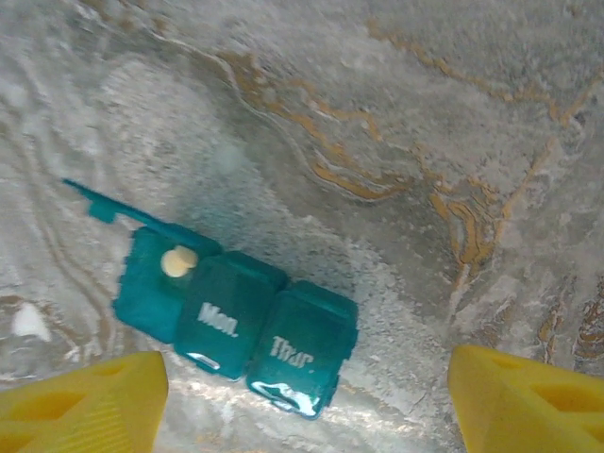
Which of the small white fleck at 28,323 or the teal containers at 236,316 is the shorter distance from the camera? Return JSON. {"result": "teal containers"}
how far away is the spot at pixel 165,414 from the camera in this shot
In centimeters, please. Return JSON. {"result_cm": 16.2}
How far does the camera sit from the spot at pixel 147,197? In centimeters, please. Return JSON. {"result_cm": 15.4}
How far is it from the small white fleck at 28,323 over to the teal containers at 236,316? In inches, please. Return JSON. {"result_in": 4.7}
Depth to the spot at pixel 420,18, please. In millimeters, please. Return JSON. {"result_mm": 125}
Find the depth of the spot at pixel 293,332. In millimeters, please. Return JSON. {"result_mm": 120}
